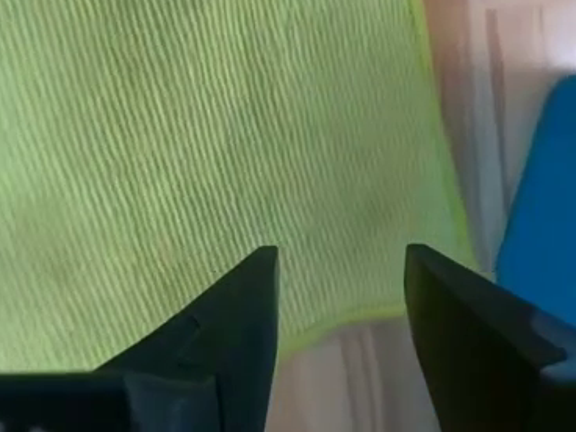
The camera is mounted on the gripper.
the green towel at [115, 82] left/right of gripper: left
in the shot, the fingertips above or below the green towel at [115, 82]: below
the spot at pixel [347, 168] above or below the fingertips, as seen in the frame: above
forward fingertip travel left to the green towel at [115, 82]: 0.04 meters
